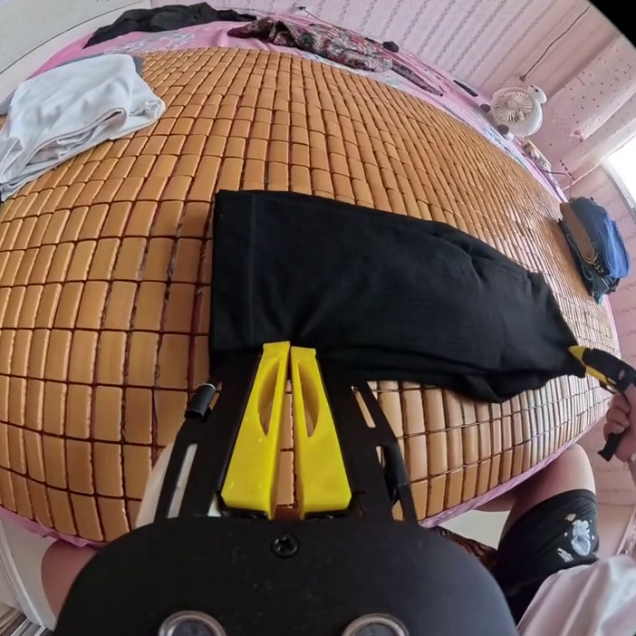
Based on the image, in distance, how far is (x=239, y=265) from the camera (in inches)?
6.73

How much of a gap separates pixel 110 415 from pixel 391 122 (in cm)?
52.8

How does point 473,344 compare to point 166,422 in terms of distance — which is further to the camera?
point 473,344

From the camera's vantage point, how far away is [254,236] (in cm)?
18.1

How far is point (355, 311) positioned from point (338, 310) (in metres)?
0.014

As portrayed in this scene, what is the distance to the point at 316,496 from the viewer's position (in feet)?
0.186

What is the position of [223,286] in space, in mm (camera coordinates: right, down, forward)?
(-63, -22, 163)

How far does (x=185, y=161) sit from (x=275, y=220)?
12.2 cm

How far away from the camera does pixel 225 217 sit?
0.178 meters

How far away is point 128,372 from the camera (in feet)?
0.434

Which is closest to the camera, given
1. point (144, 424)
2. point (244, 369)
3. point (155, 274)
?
point (244, 369)

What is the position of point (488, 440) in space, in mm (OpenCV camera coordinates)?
(174, 117, 204)

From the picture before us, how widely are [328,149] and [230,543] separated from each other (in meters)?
0.337

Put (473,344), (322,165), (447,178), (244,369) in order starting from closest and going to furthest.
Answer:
1. (244,369)
2. (473,344)
3. (322,165)
4. (447,178)

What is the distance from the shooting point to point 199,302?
163mm

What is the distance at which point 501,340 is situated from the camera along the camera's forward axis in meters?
0.228

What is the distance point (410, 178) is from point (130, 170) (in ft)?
1.065

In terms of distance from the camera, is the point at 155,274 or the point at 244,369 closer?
the point at 244,369

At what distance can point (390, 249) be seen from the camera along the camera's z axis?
0.706 ft

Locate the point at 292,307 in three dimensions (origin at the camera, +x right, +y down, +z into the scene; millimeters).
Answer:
(-18, -7, 176)

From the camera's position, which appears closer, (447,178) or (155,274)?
(155,274)

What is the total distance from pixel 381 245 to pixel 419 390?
12.6cm

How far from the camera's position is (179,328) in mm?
153
